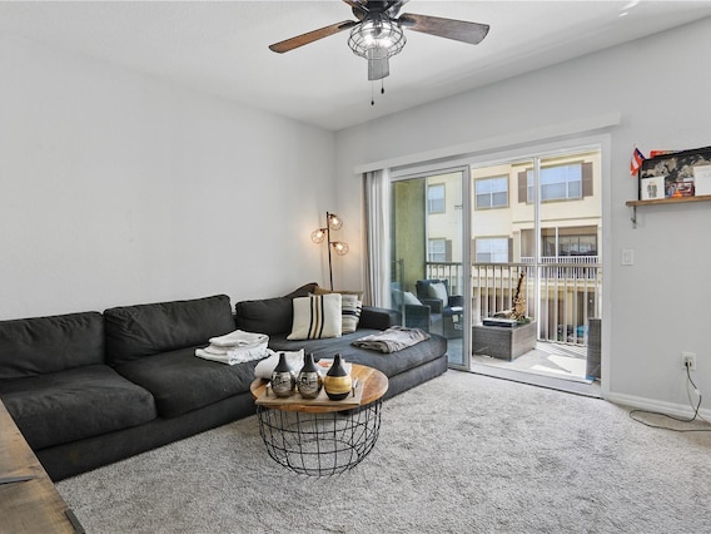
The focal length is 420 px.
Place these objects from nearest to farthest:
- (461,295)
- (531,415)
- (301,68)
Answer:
(531,415)
(301,68)
(461,295)

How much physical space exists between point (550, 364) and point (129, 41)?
15.2 ft

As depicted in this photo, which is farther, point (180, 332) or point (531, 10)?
point (180, 332)

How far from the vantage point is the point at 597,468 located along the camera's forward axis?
214 cm

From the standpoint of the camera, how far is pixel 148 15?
2.64 metres

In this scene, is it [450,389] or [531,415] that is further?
[450,389]

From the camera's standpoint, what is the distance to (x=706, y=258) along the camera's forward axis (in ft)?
8.83

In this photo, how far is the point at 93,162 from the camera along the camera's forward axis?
10.5ft

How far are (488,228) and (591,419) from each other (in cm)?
366

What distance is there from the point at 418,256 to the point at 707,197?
7.90 ft

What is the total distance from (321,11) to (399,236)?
2.40 meters

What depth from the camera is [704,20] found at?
2670mm

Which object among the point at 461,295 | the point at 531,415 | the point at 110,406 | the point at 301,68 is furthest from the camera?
the point at 461,295

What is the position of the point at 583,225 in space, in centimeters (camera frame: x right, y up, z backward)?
(299, 55, -540)

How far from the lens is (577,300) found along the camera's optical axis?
5.17 meters

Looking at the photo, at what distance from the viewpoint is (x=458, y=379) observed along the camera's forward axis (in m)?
3.73

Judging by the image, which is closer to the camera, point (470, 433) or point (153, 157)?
point (470, 433)

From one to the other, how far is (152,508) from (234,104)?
3424 millimetres

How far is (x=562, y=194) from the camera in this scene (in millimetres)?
5600

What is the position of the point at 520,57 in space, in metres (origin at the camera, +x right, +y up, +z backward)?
(1.27, 1.62, -3.21)

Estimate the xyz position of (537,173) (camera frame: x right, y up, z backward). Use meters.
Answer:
(2.18, 1.11, -4.95)

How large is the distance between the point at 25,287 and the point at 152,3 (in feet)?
6.60

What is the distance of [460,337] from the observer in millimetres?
4088
